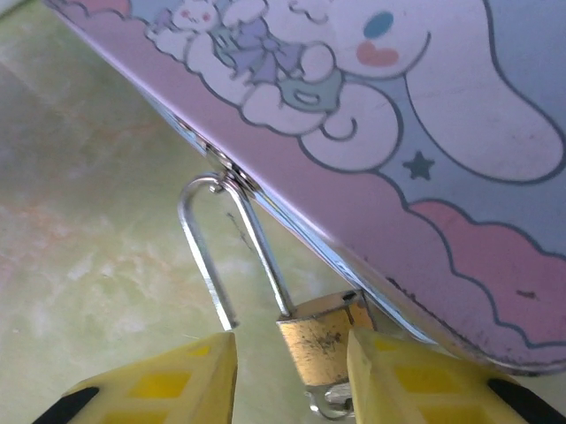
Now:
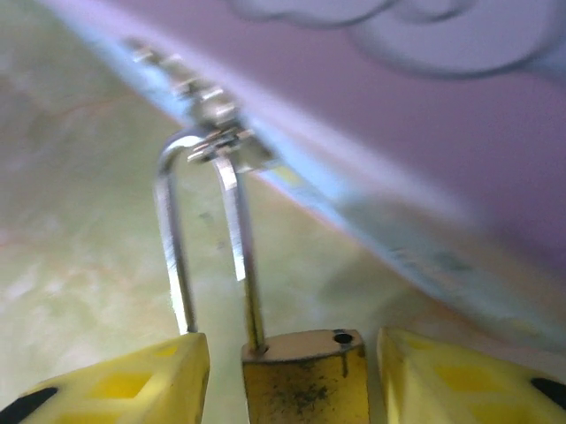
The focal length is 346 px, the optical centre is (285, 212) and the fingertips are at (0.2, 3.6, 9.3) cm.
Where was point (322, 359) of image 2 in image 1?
[331, 313]
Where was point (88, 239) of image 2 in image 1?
[134, 234]
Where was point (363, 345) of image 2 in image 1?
[361, 300]
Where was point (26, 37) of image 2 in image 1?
[81, 71]
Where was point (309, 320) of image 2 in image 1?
[311, 292]
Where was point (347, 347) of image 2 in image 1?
[348, 302]
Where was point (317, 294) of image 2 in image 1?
[314, 273]
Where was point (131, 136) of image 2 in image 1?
[169, 154]
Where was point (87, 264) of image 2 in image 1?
[134, 252]
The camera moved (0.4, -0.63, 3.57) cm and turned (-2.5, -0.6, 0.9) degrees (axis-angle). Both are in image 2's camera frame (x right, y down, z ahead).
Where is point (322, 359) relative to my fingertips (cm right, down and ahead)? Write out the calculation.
Match in image 1: (331, 313)
Lens distortion: small
Corrected for the turn = (331, 313) rotated by (2.5, 0.6, -0.9) degrees = (336, 296)
Shift in y = 296 − 359 = -63 px
Pixels from centre = 296 − 212 = 84 px
Depth = (focal length × move down − pixels from centre × move ahead) / shift = (346 × (-0.63) − 84 × 3.57) / (-63) = (-217.98 − 299.88) / (-63) = -517.86 / (-63) = 8.2 cm
Right of the camera = (x − centre x) × depth / focal length = (322 − 285) × 8.2 / 346 = 0.9 cm
Down from the camera = (y − centre y) × depth / focal length = (359 − 212) × 8.2 / 346 = 3.5 cm
From the fingertips = (right, down, depth) − fingertips = (0.9, 3.5, 8.2) − (0.2, 3.6, 9.3) = (0.7, -0.1, -1.1) cm
Between the fingers? yes
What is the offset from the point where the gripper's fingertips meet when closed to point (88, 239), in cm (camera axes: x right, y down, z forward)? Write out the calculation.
Match in image 1: (134, 234)
Lens distortion: small
Corrected for the turn = (134, 234) rotated by (2.5, 0.6, -0.9) degrees = (139, 221)
Shift in x = 139 − 88 = 51 px
Pixels from centre = 139 − 285 = -146 px
Depth = (focal length × move right − pixels from centre × move ahead) / shift = (346 × 0.4 − (-146) × 3.57) / 51 = (138.4 − (-521.22)) / 51 = 659.62 / 51 = 12.9 cm
Right of the camera = (x − centre x) × depth / focal length = (88 − 285) × 12.9 / 346 = -7.3 cm
Down from the camera = (y − centre y) × depth / focal length = (239 − 212) × 12.9 / 346 = 1.0 cm
From the fingertips = (right, down, depth) − fingertips = (-7.3, 1.0, 12.9) − (0.2, 3.6, 9.3) = (-7.5, -2.6, 3.6) cm
Between the fingers? no
